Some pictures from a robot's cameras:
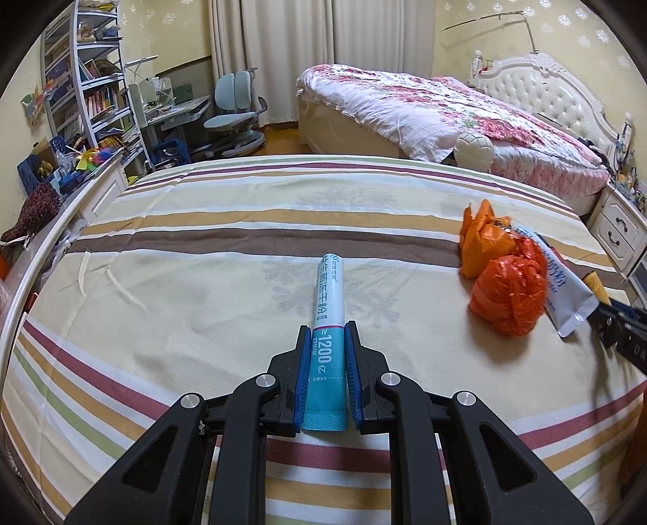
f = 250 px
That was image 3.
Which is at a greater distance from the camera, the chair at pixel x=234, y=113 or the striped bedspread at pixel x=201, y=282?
The chair.
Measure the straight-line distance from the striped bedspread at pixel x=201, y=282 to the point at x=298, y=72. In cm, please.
275.0 cm.
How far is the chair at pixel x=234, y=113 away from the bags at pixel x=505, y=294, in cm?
251.8 cm.
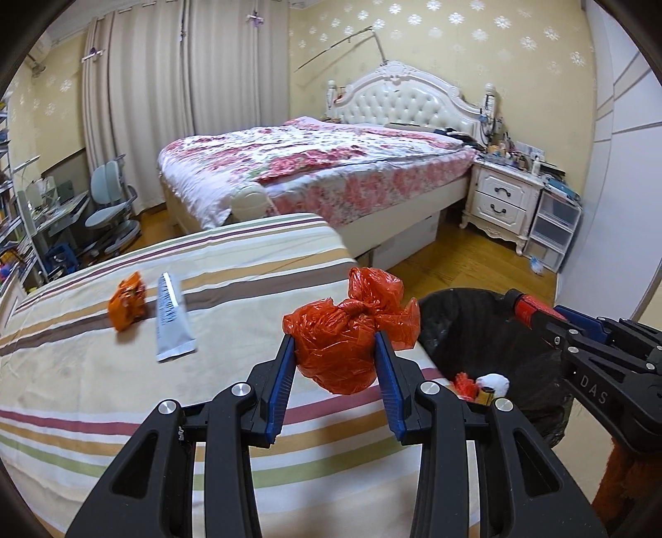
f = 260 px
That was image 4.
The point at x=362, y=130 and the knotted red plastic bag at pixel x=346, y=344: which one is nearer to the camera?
The knotted red plastic bag at pixel x=346, y=344.
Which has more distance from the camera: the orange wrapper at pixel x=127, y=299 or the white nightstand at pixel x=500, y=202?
The white nightstand.
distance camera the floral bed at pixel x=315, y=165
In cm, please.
72.4 cm.
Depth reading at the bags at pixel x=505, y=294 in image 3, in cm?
11.4 cm.
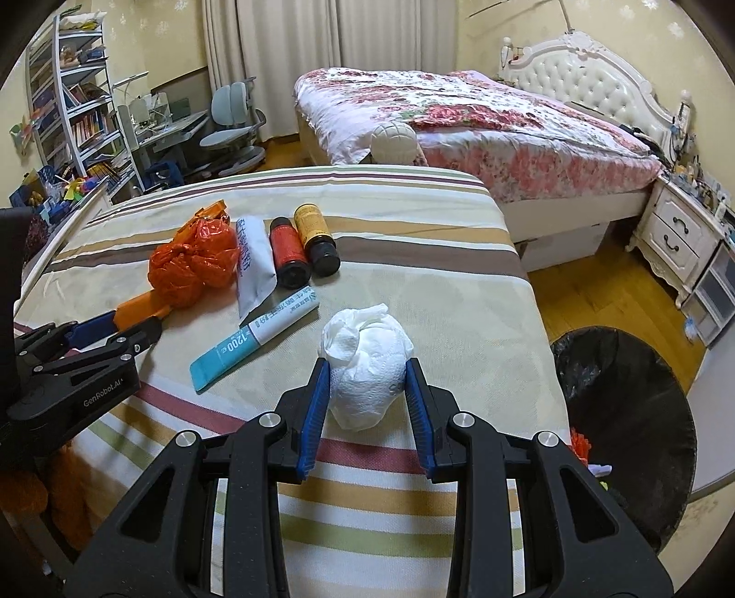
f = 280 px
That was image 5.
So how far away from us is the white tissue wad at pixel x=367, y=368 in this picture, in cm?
11.6 cm.
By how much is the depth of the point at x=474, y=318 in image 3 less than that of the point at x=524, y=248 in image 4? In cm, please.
132.5 cm.
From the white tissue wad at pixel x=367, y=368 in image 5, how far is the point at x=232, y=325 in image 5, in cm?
10.8 cm.
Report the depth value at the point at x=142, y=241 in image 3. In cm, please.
20.3 cm.
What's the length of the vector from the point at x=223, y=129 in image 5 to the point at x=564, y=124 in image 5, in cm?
257.0 cm.
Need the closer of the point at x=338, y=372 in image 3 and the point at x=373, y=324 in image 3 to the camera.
The point at x=338, y=372 in image 3.
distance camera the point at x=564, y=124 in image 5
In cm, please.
68.3 cm.
